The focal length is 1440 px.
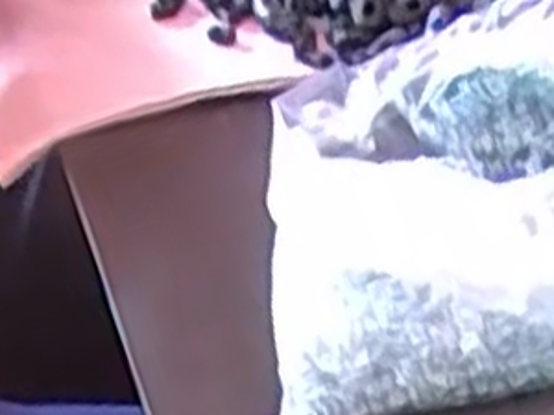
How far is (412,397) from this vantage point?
0.519 m

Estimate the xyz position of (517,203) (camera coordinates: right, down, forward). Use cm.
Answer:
(8.7, -0.1, 52.0)

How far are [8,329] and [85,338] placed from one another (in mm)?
61

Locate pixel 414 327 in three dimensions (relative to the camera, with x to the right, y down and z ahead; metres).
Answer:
(0.050, 0.044, 0.526)

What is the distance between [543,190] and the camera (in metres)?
0.514

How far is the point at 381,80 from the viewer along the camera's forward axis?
0.654 meters

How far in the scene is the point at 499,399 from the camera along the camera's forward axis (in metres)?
0.520

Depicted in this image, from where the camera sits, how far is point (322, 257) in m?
0.562

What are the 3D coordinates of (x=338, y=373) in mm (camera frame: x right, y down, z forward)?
(22, 60, 520)

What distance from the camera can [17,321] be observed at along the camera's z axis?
34.62 inches

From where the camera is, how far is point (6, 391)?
0.882 meters

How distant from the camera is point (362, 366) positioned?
52.0cm

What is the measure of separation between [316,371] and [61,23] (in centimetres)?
33.4

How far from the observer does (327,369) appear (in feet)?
1.715

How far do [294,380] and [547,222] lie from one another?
10.8 centimetres
